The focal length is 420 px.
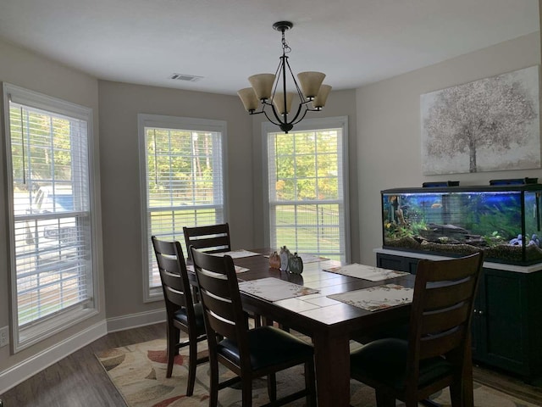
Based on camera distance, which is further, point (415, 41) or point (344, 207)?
point (344, 207)

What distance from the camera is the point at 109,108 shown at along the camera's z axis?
416cm

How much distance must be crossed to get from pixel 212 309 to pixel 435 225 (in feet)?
6.66

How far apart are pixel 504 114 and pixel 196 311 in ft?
9.19

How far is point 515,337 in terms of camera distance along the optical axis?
2.84 m

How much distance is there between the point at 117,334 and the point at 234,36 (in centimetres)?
296

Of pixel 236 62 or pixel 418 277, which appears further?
pixel 236 62

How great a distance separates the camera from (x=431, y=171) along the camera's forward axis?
3891 mm

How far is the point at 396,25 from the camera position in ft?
9.56

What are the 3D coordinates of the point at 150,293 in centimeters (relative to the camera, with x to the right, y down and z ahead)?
(-126, 94, 439)

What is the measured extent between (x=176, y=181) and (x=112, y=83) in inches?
45.9

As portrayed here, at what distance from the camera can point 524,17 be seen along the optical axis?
2812 mm

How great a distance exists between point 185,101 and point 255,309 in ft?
9.93

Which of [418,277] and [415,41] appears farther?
[415,41]

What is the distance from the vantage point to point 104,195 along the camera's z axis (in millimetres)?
4133

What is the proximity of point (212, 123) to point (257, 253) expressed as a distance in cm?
183

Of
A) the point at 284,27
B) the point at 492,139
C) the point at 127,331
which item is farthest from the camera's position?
the point at 127,331

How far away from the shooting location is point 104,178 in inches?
163

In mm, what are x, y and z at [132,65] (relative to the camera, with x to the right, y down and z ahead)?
(-1200, -1193, 3648)

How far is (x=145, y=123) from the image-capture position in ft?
14.2

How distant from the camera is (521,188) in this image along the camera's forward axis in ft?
9.10

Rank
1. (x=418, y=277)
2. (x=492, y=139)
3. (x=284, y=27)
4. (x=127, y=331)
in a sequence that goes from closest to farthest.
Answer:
(x=418, y=277) → (x=284, y=27) → (x=492, y=139) → (x=127, y=331)

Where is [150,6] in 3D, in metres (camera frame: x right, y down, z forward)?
(-0.71, -1.17, 2.49)
